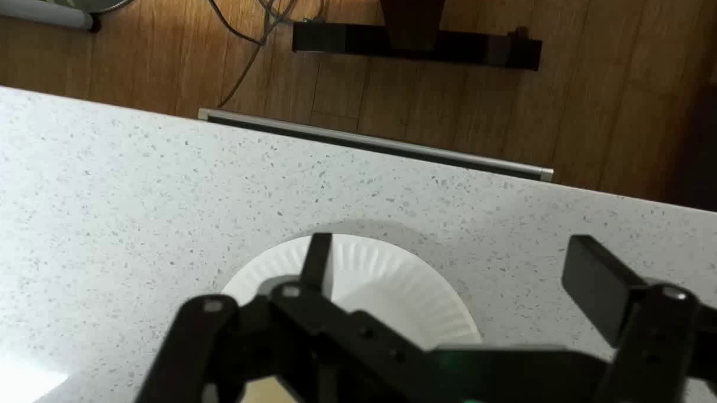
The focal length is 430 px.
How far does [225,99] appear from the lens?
4.035 feet

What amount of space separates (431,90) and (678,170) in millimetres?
653

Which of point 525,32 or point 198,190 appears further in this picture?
point 525,32

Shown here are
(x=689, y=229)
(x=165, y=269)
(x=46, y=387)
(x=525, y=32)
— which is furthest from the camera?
(x=525, y=32)

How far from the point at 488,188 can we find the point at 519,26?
93.3cm

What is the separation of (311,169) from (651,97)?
1083 mm

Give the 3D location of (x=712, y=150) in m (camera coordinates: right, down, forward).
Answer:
(0.806, -0.115, 0.971)

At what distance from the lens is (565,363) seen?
0.092 metres

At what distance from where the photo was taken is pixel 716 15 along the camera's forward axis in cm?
104.0

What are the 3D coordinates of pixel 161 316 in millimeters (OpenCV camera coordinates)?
(-175, 103, 386)

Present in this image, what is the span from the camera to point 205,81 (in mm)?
1233

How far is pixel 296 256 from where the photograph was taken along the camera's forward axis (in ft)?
1.136

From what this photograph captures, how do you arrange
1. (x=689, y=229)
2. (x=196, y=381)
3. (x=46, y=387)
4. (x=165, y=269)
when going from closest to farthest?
(x=196, y=381) → (x=689, y=229) → (x=165, y=269) → (x=46, y=387)

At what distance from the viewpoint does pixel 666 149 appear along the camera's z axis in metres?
1.081

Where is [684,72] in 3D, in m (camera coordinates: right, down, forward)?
(0.808, -0.322, 1.061)

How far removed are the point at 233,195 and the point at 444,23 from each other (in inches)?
37.36

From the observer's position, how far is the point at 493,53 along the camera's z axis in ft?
3.495

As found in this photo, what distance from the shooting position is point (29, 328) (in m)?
0.409

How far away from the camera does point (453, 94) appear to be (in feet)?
3.751

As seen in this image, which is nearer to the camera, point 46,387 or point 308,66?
point 46,387

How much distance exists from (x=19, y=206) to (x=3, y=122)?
0.246ft

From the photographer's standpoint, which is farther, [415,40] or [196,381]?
[415,40]

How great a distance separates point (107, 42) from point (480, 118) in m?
1.077
